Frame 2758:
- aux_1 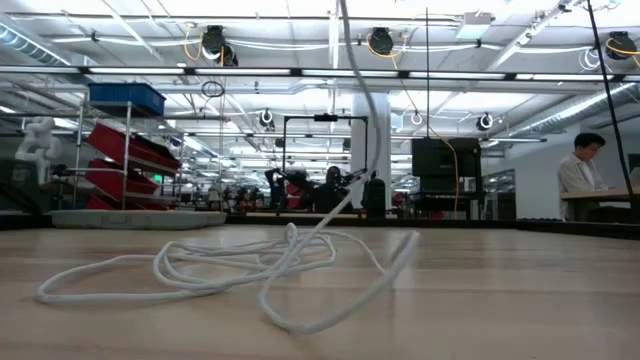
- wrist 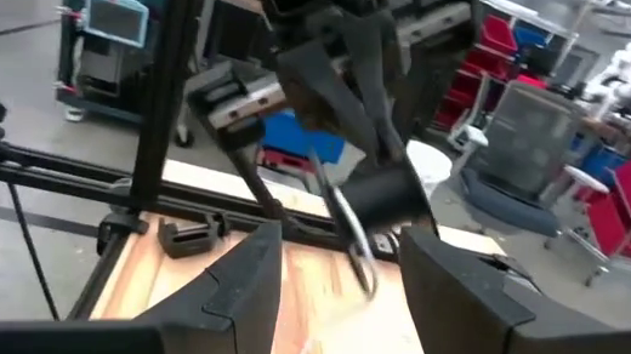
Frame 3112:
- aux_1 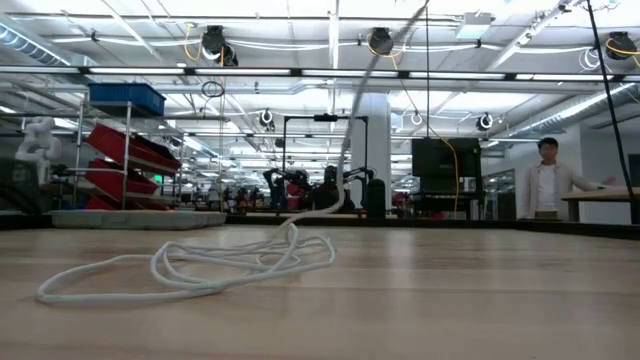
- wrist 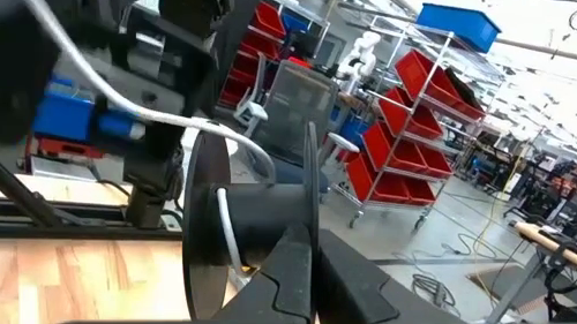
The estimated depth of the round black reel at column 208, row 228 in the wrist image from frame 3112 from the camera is 12 centimeters.
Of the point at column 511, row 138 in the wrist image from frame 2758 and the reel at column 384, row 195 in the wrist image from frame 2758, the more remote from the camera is the point at column 511, row 138 in the wrist image from frame 2758.
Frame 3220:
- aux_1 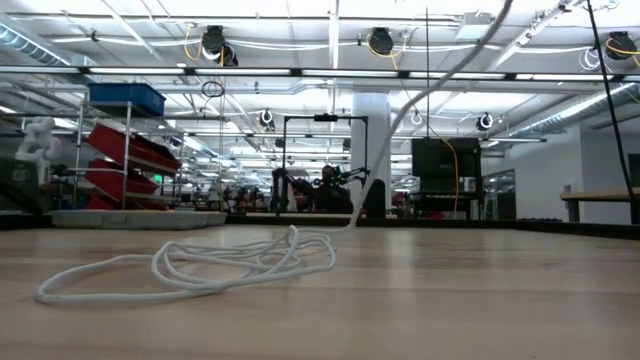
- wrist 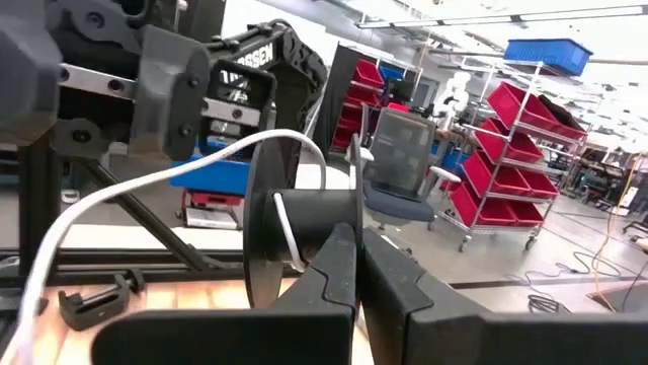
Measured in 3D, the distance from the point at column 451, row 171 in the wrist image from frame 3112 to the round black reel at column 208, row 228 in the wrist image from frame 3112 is 404 centimeters.
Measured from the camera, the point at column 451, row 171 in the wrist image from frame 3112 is 379 centimeters away.
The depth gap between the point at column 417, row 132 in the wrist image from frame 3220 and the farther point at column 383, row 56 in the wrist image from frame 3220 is 243 centimeters.
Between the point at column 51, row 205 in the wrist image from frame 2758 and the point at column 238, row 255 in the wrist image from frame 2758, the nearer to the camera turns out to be the point at column 238, row 255 in the wrist image from frame 2758.
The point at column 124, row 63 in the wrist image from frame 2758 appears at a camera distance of 232 centimeters.
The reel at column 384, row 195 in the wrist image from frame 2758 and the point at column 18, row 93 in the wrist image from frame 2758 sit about 289 centimeters from each other.
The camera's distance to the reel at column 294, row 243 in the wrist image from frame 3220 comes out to 12 centimeters.
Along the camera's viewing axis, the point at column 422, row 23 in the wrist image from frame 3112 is 323 centimeters out.
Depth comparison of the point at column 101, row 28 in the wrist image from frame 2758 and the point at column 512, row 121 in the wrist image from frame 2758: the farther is the point at column 512, row 121 in the wrist image from frame 2758.
